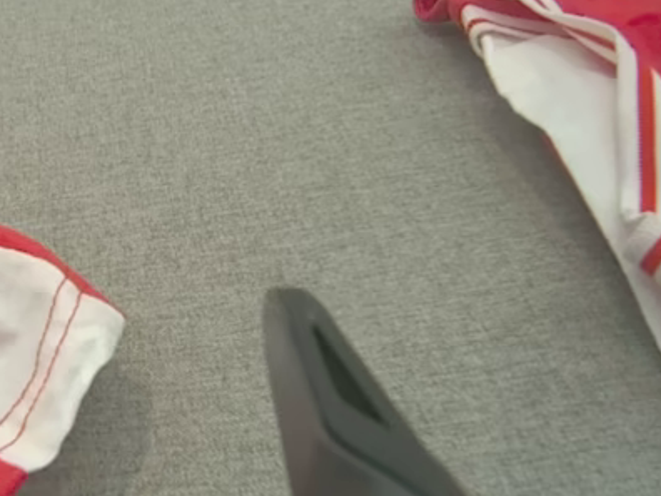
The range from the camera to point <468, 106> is 285 mm.
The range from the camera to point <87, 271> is 219 mm.
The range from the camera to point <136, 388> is 193 mm.
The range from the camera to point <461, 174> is 258 mm.
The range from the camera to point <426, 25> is 327 mm.
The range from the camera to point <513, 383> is 205 mm.
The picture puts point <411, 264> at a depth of 229 mm.
